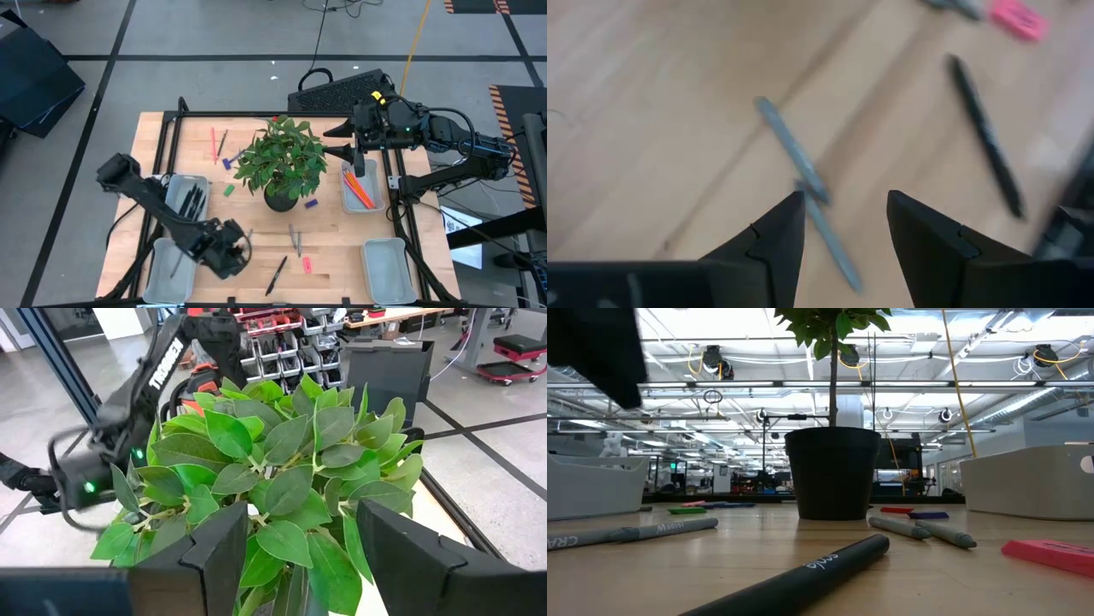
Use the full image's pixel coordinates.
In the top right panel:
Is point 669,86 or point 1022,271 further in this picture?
point 669,86

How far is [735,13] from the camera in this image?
0.649ft

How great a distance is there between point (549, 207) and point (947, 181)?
0.886 ft

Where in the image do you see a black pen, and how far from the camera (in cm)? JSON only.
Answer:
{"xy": [984, 133], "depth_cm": 22.4}

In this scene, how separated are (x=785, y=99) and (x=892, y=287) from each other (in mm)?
159

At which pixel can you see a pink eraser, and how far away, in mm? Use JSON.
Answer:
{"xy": [1018, 18], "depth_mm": 243}

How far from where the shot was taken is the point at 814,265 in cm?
19.4

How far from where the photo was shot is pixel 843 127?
207 mm

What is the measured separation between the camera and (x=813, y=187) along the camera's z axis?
0.198 metres

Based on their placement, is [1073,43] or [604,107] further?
[1073,43]

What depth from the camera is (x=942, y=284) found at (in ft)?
0.222

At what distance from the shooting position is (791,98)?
201mm

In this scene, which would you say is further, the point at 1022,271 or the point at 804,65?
the point at 804,65

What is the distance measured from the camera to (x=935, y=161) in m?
0.219

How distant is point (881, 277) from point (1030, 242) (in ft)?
0.445

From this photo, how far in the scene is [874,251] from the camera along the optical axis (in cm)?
20.3

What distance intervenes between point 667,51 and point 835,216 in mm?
163

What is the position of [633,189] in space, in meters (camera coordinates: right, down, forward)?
(-0.121, 0.021, 0.176)

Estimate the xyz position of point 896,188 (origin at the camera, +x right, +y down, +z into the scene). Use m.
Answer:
(0.056, 0.024, 0.210)
